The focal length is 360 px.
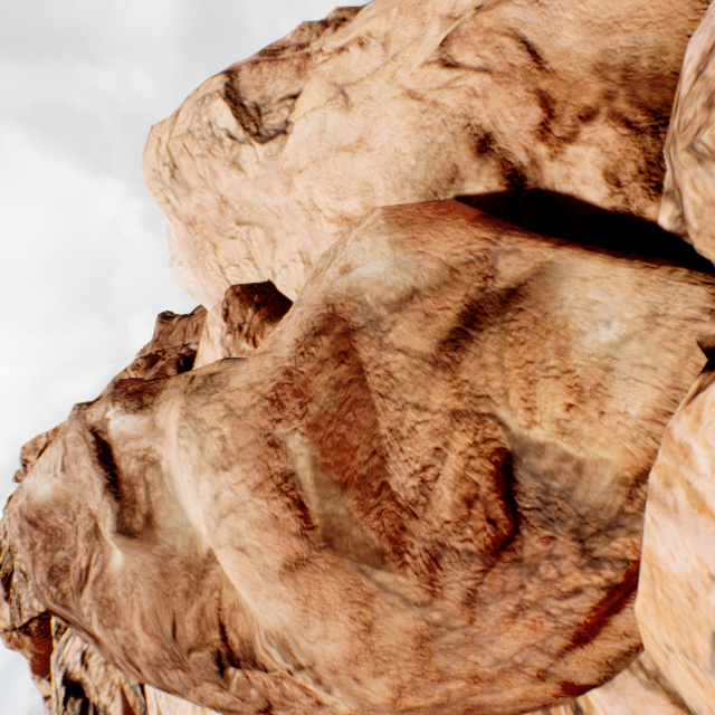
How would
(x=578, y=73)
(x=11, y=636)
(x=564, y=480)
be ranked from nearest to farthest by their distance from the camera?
(x=564, y=480) < (x=578, y=73) < (x=11, y=636)

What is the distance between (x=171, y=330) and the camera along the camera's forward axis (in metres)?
37.5

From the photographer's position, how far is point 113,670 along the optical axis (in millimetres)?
11812

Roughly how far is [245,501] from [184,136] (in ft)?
36.7

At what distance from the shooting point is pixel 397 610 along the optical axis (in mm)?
4523

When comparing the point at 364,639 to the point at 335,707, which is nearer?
the point at 364,639

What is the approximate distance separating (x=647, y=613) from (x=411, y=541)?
255cm

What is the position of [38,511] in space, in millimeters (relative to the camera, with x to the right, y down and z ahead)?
(-8727, 4203, 9781)

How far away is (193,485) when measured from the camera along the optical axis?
5.43m

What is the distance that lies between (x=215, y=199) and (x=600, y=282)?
437 inches

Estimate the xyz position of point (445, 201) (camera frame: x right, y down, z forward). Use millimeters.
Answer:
(1341, -2382, 5465)

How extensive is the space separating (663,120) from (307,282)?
222 inches

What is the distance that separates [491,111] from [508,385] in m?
4.74

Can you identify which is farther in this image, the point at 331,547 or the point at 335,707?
the point at 335,707

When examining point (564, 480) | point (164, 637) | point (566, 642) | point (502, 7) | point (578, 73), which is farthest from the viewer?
point (164, 637)

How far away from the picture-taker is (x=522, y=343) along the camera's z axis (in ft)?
15.4

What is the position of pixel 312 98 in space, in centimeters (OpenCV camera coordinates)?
(-113, -645, 892)

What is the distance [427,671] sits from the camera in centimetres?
491

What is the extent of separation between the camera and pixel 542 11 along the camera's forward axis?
582 centimetres

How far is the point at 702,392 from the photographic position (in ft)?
11.0

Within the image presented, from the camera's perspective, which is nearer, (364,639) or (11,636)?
(364,639)

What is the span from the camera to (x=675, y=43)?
5309 mm

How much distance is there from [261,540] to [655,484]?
4709 mm
